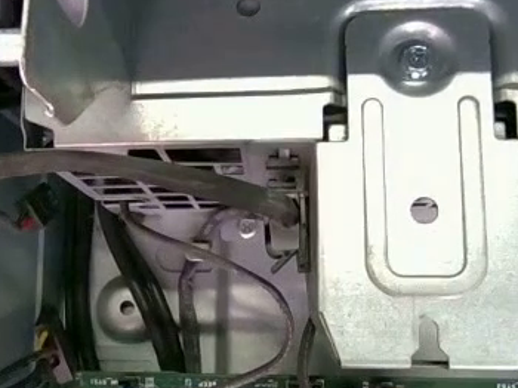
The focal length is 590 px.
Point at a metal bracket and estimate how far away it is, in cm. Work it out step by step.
Position in the image: (425, 280)
Edges: (419, 11), (425, 362)
Apparent size = √((425 - 419)² + (362 - 11)²) = 351 px
True size ≈ 8.1 cm
Distance = focal length · true size / apparent size = 590 · 8.1 / 351 = 13.6 cm
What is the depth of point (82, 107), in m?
0.108
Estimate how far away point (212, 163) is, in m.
0.160
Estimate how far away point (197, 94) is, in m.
0.141
